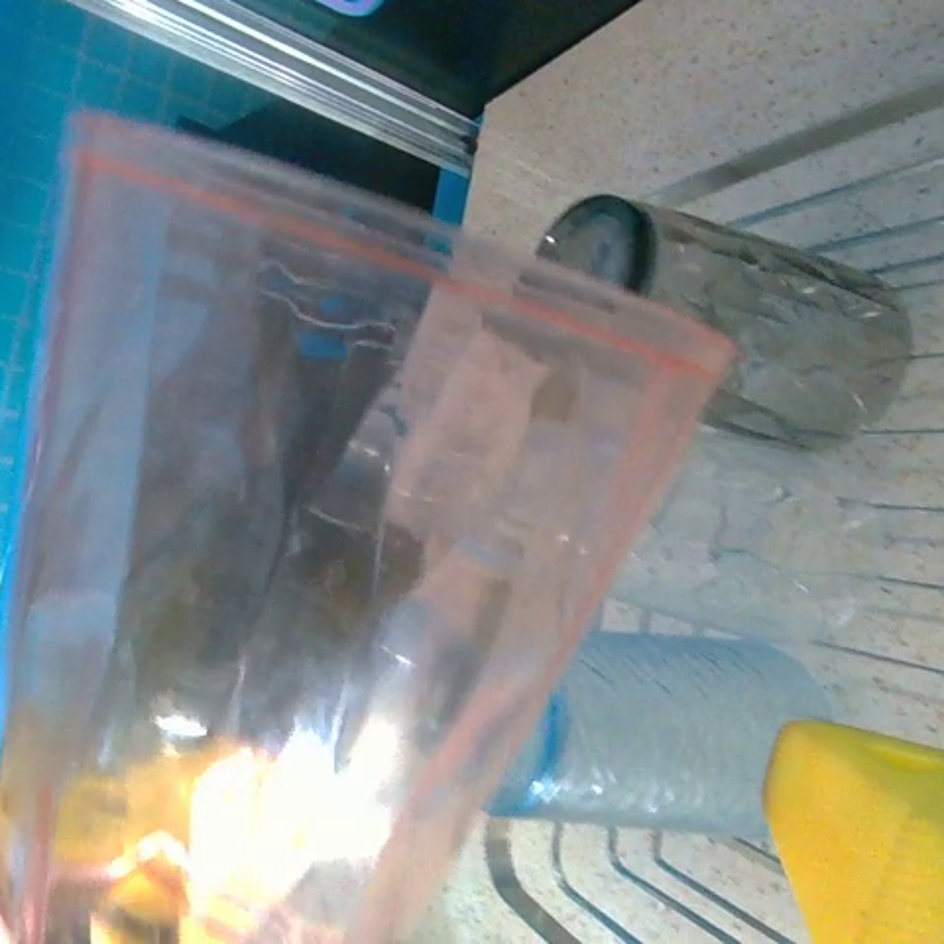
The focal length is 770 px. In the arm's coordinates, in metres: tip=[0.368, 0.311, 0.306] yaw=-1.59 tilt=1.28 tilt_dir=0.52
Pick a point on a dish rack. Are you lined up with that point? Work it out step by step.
Dish rack: at (882, 187)
Going straight down, the gripper lands: right of the picture
Offset right in the picture ≈ -0.009 m
Offset up in the picture ≈ 0.278 m
Picture right, in the arm's axes = (cos(yaw), sin(yaw)) = (cos(-1.59), sin(-1.59)) = (-0.019, -1.000)
Picture up, in the arm's axes = (-sin(yaw), cos(yaw)) = (1.000, -0.019)
Move = offset right × picture right + offset up × picture up = -0.009 × (-0.019, -1.000) + 0.278 × (1.000, -0.019) = (0.278, 0.004) m
Goal = tip + move = (0.368, 0.311) + (0.278, 0.004) = (0.646, 0.315) m
Length of the move = √(0.278² + 0.004²) = 0.278 m
Lined up (within 0.02 m)? 0.278 ≥ 0.02, so no
